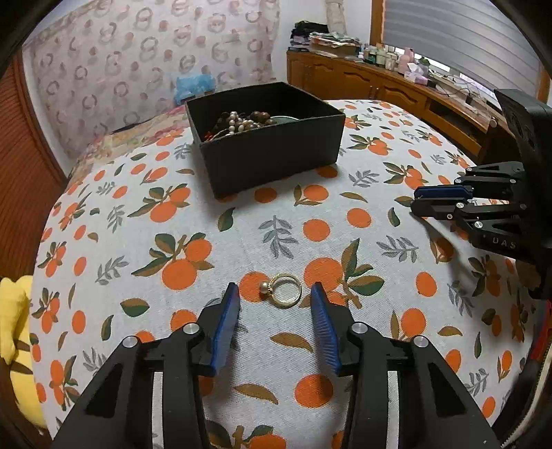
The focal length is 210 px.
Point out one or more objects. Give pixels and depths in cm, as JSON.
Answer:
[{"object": "orange-print tablecloth", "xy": [310, 221], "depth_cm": 16.2}]

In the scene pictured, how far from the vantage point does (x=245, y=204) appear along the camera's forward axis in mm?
173

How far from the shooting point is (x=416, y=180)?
0.20m

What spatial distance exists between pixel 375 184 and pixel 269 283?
0.469 ft

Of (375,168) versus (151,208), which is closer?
(151,208)

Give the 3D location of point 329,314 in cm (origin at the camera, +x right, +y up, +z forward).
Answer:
(2.4, -3.6, 8.8)

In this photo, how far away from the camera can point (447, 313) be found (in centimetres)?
11.3

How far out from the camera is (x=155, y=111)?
147.0 cm

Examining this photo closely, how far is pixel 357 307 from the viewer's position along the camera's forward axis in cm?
12.2

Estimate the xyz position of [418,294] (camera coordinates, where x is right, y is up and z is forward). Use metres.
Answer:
(0.103, -0.043, 0.124)

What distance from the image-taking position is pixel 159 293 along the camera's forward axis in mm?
128

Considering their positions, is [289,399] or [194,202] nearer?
[289,399]

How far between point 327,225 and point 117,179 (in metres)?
0.25

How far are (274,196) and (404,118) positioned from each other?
33.7cm

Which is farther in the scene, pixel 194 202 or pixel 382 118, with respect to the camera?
pixel 382 118

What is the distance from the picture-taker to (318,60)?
133.8cm

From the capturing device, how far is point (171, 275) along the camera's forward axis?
5.35 inches

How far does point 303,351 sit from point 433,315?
0.323 feet
